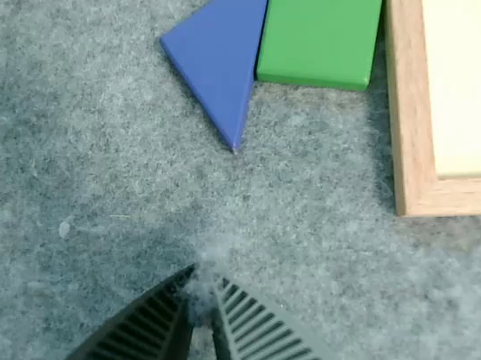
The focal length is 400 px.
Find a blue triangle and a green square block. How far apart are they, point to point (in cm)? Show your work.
Blue triangle: pixel (212, 48), depth ≈ 13.4 cm
Green square block: pixel (318, 42), depth ≈ 12.8 cm
Offset across the image ≈ 3.4 cm
Depth offset = 13.4 − 12.8 = 0.6 cm
Total distance = √(offset across the image² + depth offset²) = √(3.4² + 0.6²) = 3.5 cm
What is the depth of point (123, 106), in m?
0.15
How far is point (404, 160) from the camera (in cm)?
11.9
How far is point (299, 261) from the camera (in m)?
0.13
